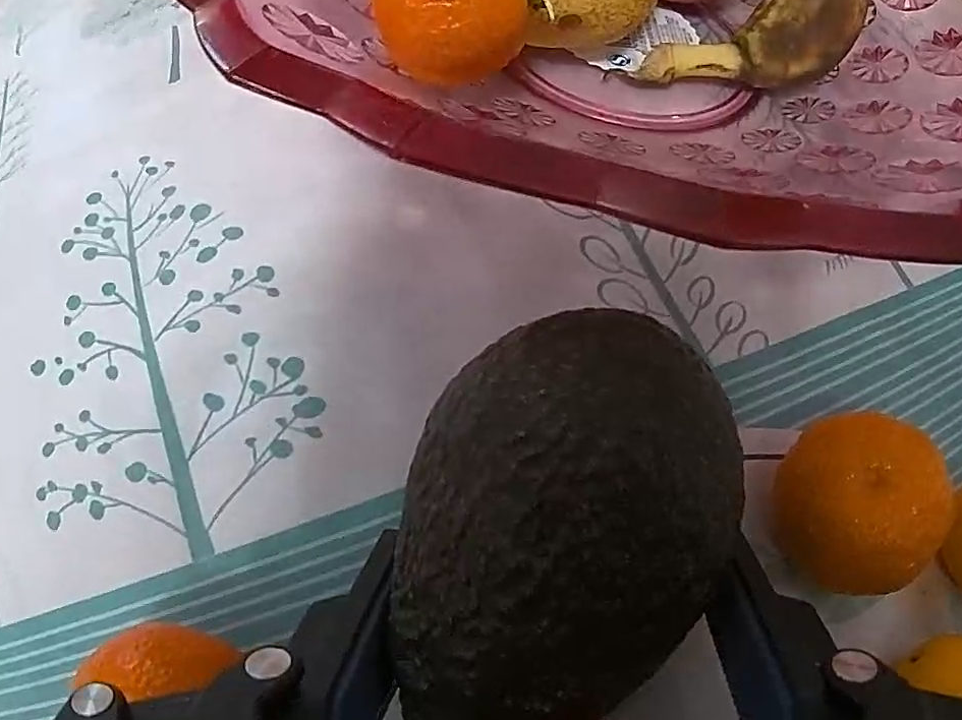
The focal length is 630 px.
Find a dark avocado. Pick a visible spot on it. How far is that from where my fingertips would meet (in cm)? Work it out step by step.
Where the fingertips would meet: pixel (550, 549), depth ≈ 13.1 cm
Dark avocado: pixel (569, 525), depth ≈ 8.2 cm
Forward = object depth - fingertip depth = 8.2 - 13.1 = -4.9 cm
Right of the fingertips ≈ 0.3 cm
Down from the fingertips ≈ -1.6 cm
Distance = √(forward² + right² + down²) = √((-4.9)² + 0.3² + (-1.6)²) = 5.2 cm
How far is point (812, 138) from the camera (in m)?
0.166
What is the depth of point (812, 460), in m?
0.119
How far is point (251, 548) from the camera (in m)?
0.123
